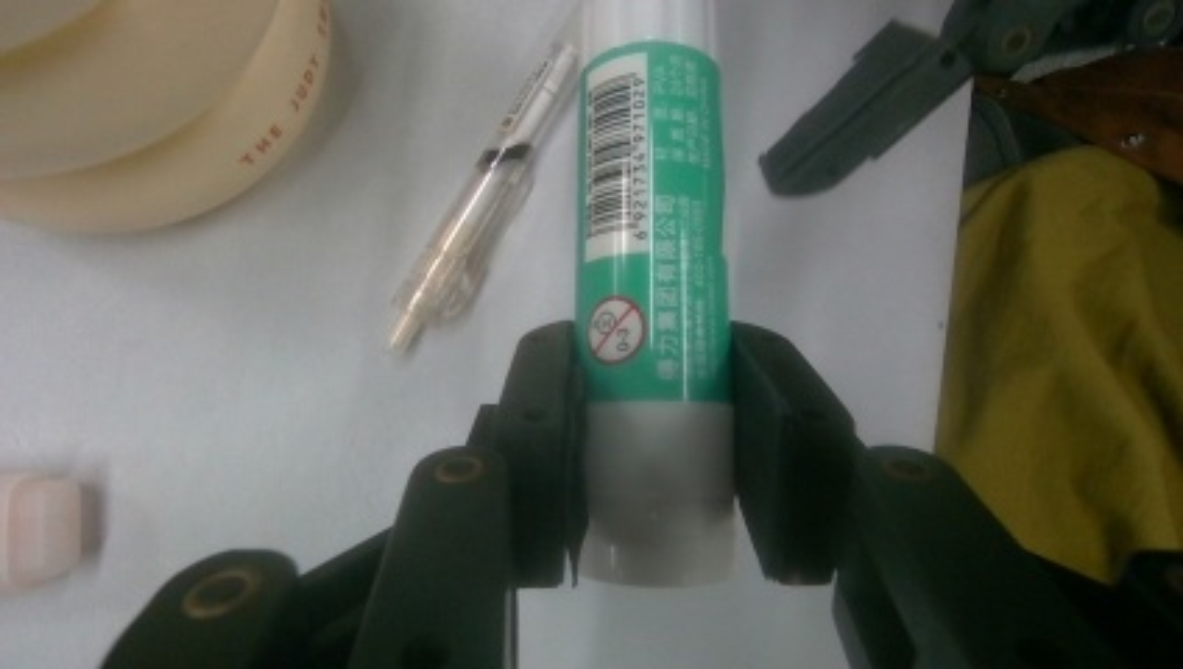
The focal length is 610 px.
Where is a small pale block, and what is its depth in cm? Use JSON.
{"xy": [34, 528], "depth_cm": 13.0}
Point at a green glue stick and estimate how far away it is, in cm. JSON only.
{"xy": [651, 210], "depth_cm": 7.6}
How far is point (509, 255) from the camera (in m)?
0.167
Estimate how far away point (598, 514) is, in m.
0.078
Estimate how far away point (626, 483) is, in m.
0.075
